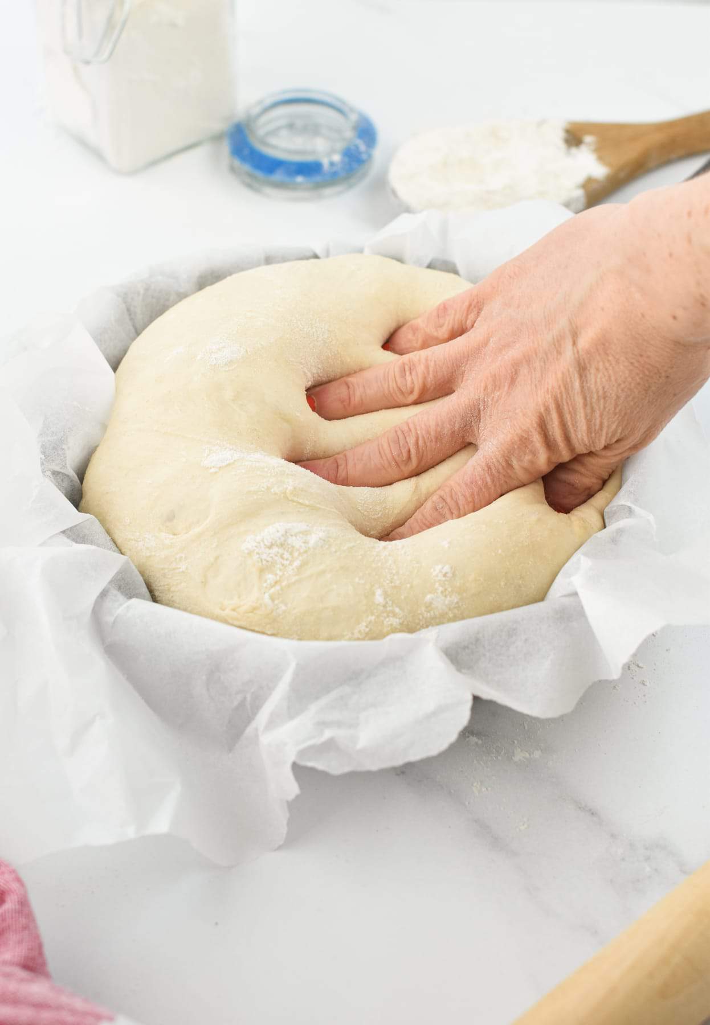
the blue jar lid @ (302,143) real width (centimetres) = 8
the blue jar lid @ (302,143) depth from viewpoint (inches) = 33
